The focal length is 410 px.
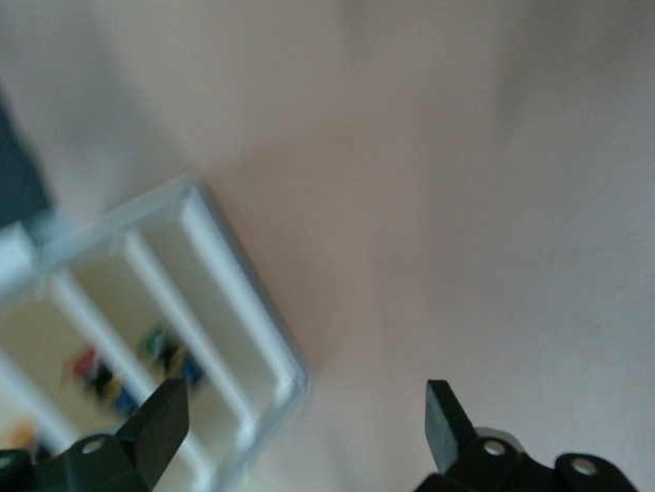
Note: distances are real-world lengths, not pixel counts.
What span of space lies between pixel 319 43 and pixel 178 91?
16.8 centimetres

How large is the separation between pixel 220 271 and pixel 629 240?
0.362 m

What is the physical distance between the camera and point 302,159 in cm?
32.5

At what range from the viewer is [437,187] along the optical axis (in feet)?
0.879

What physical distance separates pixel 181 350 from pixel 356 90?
13.14 inches

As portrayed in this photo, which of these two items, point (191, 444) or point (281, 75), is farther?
point (191, 444)

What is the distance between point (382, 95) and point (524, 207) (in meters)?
0.112

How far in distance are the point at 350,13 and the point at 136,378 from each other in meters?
0.339

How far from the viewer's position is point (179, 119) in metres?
0.389

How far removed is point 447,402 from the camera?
5.12 inches

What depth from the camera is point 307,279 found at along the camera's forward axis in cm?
40.3

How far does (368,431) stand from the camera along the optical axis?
49.2 cm

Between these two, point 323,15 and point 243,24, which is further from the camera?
point 243,24

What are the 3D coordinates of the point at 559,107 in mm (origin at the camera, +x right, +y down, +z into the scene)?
(119, -71, 204)

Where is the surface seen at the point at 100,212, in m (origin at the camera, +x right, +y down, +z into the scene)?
(-0.345, -0.051, 0.617)

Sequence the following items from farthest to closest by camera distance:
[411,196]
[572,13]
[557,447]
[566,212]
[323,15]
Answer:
[557,447], [411,196], [323,15], [566,212], [572,13]

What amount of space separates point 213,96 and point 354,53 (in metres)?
0.148

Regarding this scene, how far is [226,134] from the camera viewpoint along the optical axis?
1.186ft

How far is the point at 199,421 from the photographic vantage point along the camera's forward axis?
1.407 ft

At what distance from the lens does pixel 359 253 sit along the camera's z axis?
34.2 centimetres

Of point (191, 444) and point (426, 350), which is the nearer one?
point (426, 350)

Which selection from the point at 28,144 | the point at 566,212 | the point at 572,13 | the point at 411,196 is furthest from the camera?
the point at 28,144

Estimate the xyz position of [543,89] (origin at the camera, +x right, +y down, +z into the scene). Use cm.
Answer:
(11.0, -8.0, 20.4)
